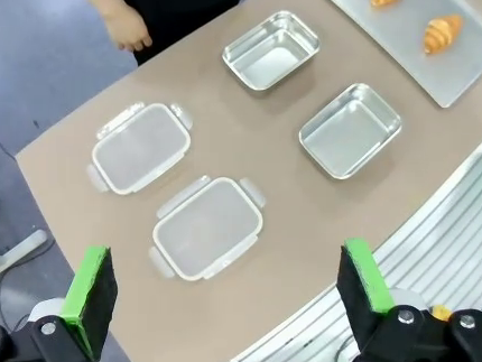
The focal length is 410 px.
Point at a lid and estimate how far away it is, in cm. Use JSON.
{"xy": [211, 223], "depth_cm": 74.3}
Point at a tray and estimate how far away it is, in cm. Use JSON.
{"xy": [447, 73], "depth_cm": 82.3}
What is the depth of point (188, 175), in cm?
77.8
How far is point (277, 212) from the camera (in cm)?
74.3
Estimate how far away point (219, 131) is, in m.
0.81
